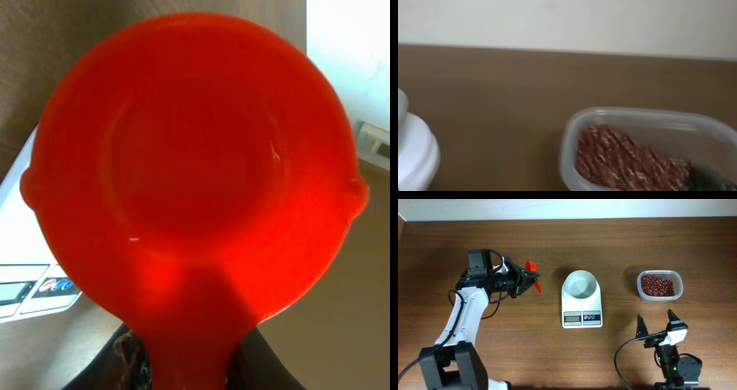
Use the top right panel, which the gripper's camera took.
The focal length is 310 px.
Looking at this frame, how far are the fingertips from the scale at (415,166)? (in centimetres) approximately 25.4 cm
